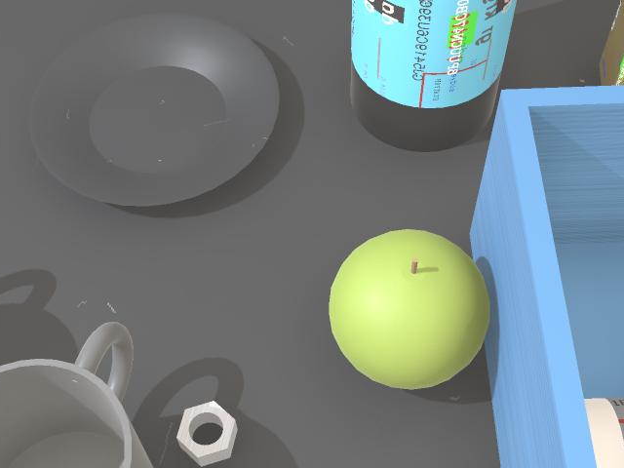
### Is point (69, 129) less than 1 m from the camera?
yes

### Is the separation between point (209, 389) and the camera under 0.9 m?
yes

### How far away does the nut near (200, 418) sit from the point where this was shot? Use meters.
roughly 0.462 m

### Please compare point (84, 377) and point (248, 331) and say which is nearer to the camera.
point (84, 377)

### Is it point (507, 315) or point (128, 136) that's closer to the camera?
point (507, 315)

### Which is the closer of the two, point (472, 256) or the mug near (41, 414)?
the mug near (41, 414)

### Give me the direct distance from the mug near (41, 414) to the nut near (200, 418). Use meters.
roughly 0.077 m

